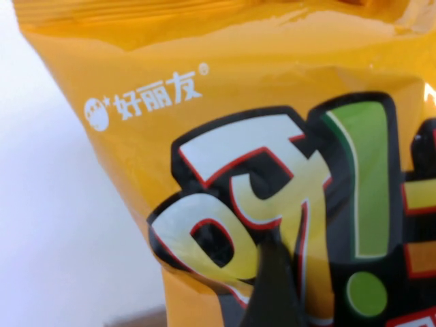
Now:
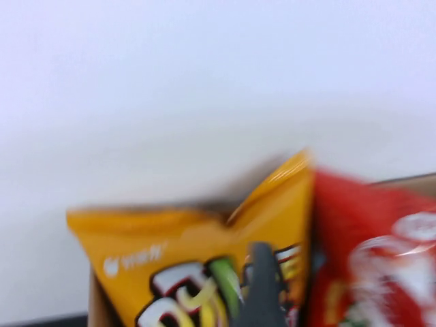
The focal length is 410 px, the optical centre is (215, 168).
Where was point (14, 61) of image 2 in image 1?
[29, 180]
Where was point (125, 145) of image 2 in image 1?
[123, 235]
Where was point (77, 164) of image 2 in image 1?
[84, 256]
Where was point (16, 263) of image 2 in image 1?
out of view
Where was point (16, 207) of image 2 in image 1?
[33, 299]
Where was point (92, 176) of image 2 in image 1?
[98, 265]
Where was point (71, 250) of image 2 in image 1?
out of view
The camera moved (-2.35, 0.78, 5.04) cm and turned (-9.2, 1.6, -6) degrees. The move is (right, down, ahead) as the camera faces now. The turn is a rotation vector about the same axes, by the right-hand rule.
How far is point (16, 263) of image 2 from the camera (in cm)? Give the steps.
Same point in image 1: out of view, so can't triangulate
Depth by eye ≈ 35.1 cm
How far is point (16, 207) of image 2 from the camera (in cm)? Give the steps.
Same point in image 1: (33, 299)
Lens distortion: small
With the camera's turn undone = (33, 299) rotated by (9.2, -1.6, 6) degrees = (16, 211)
Disparity in y = 211 − 207 = 4 px, too small to triangulate
Depth by eye ≈ 30.8 cm
